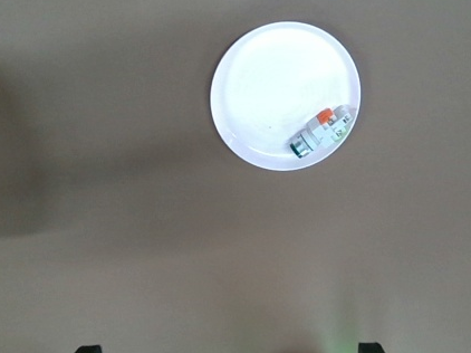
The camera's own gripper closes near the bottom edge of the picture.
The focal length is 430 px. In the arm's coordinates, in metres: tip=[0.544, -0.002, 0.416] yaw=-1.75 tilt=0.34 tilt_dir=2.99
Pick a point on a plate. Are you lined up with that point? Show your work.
Plate: at (287, 70)
Going straight down, the gripper lands at: (243, 94)
Offset right in the image: about 0.055 m
Offset up in the image: about 0.028 m
Image right, in the arm's axes = (cos(yaw), sin(yaw)) = (cos(-1.75), sin(-1.75)) = (-0.178, -0.984)
Image up, in the arm's axes = (-sin(yaw), cos(yaw)) = (0.984, -0.178)
Move = offset right * image right + offset up * image up = 0.055 * (-0.178, -0.984) + 0.028 * (0.984, -0.178) = (0.018, -0.059) m
Target = tip + move = (0.544, -0.002) + (0.018, -0.059) = (0.562, -0.061) m
Distance to move = sqrt(0.018^2 + (-0.059)^2) = 0.062 m
Lined up (within 0.02 m)? 0.062 >= 0.02, so no
